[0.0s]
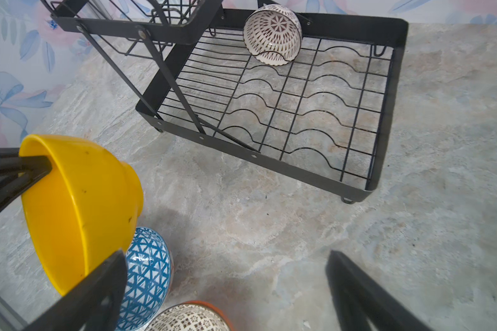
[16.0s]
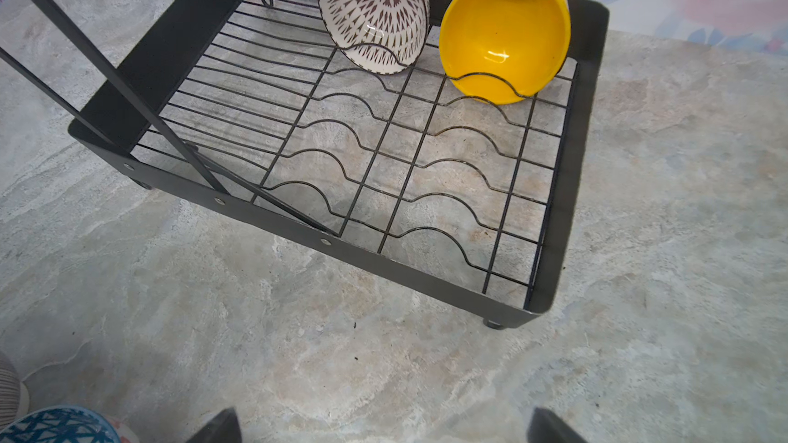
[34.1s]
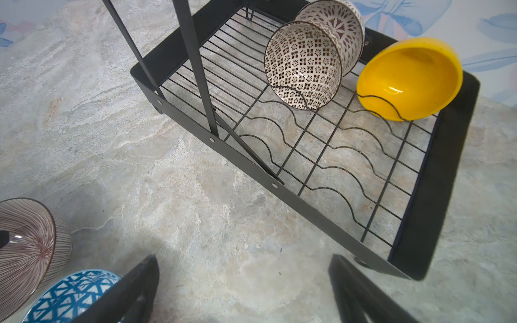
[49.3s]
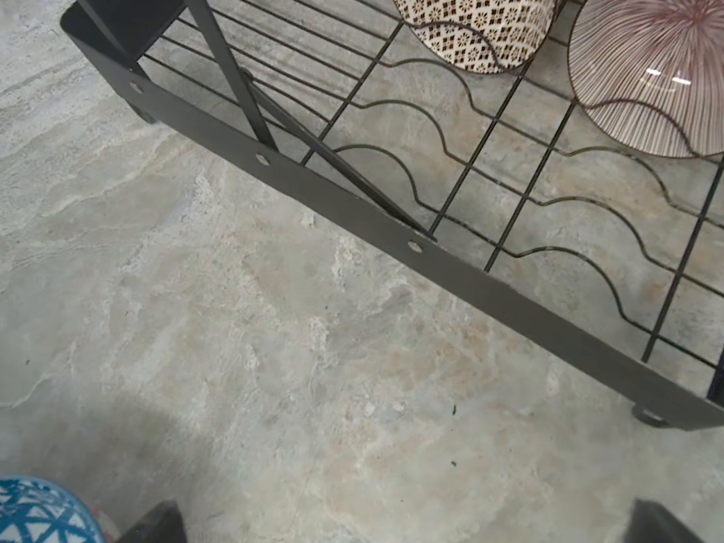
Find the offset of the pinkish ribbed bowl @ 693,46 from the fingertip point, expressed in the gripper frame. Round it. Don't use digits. Seventeen centimetres to the right, seven centimetres up and twenty-three centimetres forward.
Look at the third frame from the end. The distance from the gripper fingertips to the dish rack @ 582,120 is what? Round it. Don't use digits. Twenty-seven centimetres.
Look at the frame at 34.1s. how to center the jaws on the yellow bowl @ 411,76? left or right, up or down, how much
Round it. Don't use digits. Twenty-four centimetres to the right and seven centimetres up.
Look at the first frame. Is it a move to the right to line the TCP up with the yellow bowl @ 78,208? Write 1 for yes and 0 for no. 0
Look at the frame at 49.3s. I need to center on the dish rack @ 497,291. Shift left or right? Right.
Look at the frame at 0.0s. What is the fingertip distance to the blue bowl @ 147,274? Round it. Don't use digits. Twenty-three centimetres.
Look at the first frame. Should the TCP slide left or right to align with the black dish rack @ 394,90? Right.
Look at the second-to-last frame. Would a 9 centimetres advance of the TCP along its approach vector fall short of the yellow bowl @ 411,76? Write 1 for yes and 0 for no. 1
